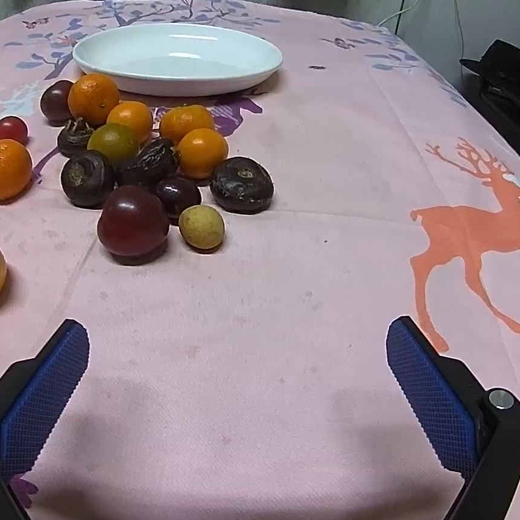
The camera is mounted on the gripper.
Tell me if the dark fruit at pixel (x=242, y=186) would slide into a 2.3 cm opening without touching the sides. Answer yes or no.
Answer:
no
